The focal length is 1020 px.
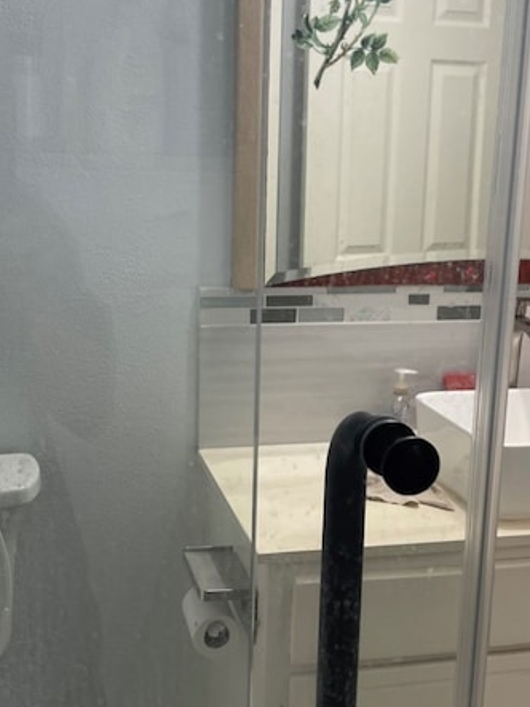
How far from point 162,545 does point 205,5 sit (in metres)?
0.52

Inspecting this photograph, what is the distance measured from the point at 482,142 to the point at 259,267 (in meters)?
0.23

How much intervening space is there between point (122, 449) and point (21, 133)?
329 mm

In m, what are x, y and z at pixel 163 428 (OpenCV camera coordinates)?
(-0.10, 0.08, 1.04)

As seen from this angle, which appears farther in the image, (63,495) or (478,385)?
(63,495)

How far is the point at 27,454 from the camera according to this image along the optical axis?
3.34 feet

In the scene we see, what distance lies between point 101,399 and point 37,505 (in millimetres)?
124

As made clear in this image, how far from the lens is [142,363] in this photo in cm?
103

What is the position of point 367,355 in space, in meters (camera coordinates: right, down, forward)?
(0.11, 0.00, 1.04)

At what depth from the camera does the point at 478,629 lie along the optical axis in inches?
36.1

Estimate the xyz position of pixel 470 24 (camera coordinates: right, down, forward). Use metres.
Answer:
(0.16, -0.26, 0.81)

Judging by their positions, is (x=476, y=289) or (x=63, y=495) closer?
(x=476, y=289)

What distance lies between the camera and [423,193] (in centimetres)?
86

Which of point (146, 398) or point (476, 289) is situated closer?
point (476, 289)

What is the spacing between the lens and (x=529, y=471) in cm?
154

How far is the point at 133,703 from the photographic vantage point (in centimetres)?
103

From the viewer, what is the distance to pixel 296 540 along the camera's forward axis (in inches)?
34.9

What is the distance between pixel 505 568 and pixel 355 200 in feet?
2.70

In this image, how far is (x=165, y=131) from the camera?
976 millimetres

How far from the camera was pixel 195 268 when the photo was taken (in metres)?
1.00

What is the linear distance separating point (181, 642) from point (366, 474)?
0.33 m
